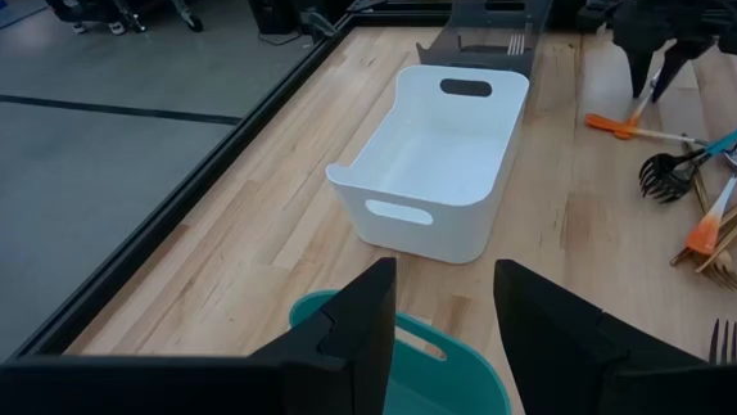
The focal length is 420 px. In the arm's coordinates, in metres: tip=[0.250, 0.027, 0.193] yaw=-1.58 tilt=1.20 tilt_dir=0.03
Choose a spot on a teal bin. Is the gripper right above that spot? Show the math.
Teal bin: pixel (446, 397)
Spot straight below the gripper: below the image
Gap right in the image ≈ -0.007 m
Gap up in the image ≈ 0.050 m
Image right, in the arm's axes = (cos(yaw), sin(yaw)) = (cos(-1.58), sin(-1.58)) = (-0.009, -1.000)
Image up, in the arm's axes = (-sin(yaw), cos(yaw)) = (1.000, -0.009)
Move = gap right × image right + gap up × image up = -0.007 × (-0.009, -1.000) + 0.050 × (1.000, -0.009) = (0.050, 0.007) m
New position = tip + move = (0.250, 0.027) + (0.050, 0.007) = (0.300, 0.034) m
Distance to move = √(0.050² + 0.007²) = 0.050 m
Lined up (within 0.02 m)? 0.050 ≥ 0.02, so no
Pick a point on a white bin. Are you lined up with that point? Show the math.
White bin: pixel (420, 185)
Spot straight below the gripper: below the image
Gap right in the image ≈ -0.023 m
Gap up in the image ≈ 0.272 m
Image right, in the arm's axes = (cos(yaw), sin(yaw)) = (cos(-1.58), sin(-1.58)) = (-0.009, -1.000)
Image up, in the arm's axes = (-sin(yaw), cos(yaw)) = (1.000, -0.009)
Move = gap right × image right + gap up × image up = -0.023 × (-0.009, -1.000) + 0.272 × (1.000, -0.009) = (0.272, 0.021) m
New position = tip + move = (0.250, 0.027) + (0.272, 0.021) = (0.522, 0.048) m
Distance to move = √(0.272² + 0.021²) = 0.273 m
Lined up (within 0.02 m)? 0.273 ≥ 0.02, so no
